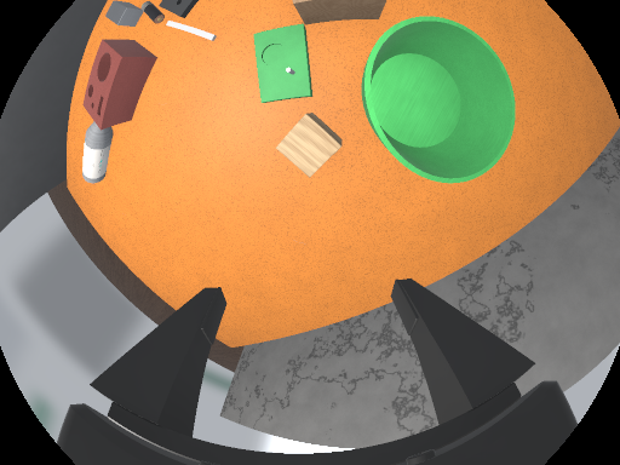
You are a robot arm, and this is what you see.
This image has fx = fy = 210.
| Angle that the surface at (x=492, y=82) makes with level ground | 88° |
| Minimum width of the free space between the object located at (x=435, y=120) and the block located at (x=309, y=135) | 3.4 cm |
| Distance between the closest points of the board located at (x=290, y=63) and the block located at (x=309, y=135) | 1.9 cm |
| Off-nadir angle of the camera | 36° |
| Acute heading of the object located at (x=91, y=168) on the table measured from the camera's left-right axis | 43° |
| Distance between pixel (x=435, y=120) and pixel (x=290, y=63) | 17.3 cm |
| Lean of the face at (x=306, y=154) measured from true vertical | 90° |
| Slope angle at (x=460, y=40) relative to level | 88° |
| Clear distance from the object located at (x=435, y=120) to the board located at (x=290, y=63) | 5.5 cm |
